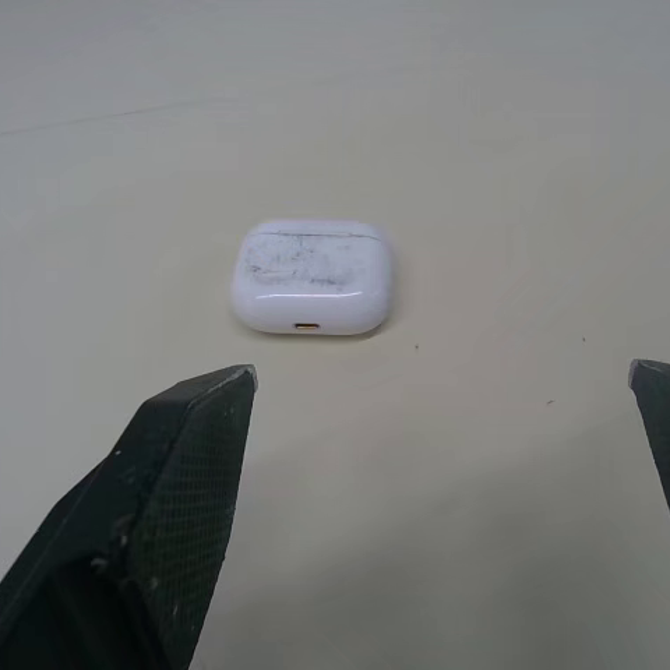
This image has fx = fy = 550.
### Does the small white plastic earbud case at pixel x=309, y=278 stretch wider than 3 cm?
yes

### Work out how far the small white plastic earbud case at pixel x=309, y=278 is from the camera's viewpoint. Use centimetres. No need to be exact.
16 cm

